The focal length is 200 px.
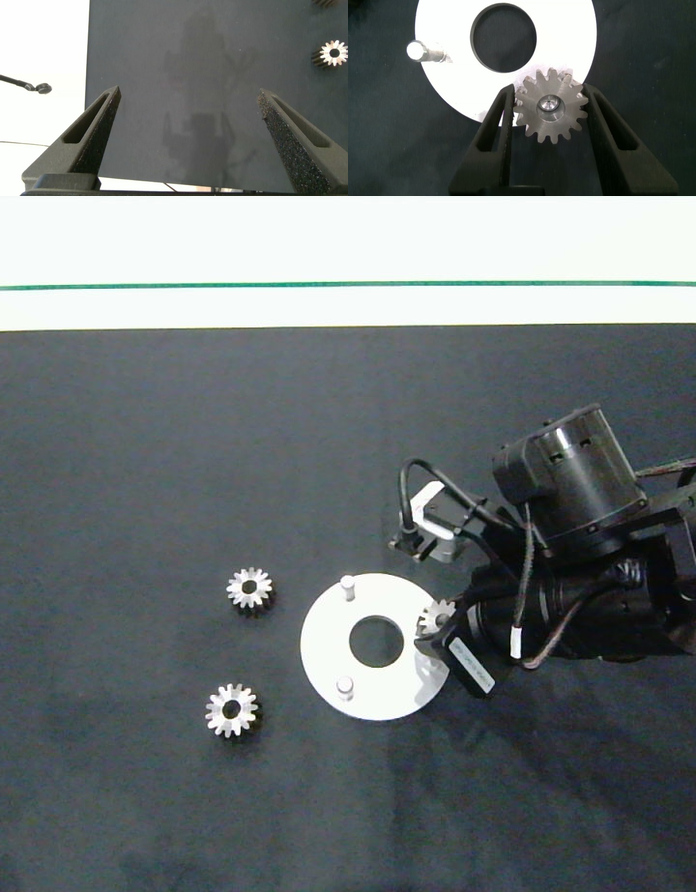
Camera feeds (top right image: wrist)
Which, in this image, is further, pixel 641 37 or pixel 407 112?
pixel 407 112

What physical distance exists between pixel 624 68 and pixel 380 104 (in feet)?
0.702

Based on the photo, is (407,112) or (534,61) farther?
(407,112)

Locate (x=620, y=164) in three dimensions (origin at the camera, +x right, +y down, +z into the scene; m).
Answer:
(0.035, 0.024, 0.069)

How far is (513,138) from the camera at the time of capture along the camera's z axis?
0.571ft

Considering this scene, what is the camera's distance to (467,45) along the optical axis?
157mm

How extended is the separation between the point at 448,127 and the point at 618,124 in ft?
0.473

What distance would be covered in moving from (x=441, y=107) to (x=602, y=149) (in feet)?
0.463

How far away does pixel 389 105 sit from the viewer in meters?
0.183

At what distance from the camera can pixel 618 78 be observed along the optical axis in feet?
0.507

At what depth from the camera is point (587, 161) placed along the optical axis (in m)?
0.170

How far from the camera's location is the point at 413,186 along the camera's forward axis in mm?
196

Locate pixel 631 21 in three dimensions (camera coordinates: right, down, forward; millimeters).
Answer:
(83, -58, 146)

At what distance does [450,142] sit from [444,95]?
0.047 m

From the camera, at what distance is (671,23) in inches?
5.65

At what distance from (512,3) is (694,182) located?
8.31 inches

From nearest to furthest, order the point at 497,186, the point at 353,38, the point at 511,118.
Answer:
the point at 497,186, the point at 511,118, the point at 353,38

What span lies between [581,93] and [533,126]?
0.107ft

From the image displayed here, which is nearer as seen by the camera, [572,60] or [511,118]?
[511,118]

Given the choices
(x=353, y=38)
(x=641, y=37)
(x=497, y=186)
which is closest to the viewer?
(x=497, y=186)

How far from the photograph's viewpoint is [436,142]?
0.184 m

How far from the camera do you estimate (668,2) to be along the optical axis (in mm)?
141

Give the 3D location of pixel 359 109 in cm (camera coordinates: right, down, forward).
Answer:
(-15.0, 1.1, 18.8)
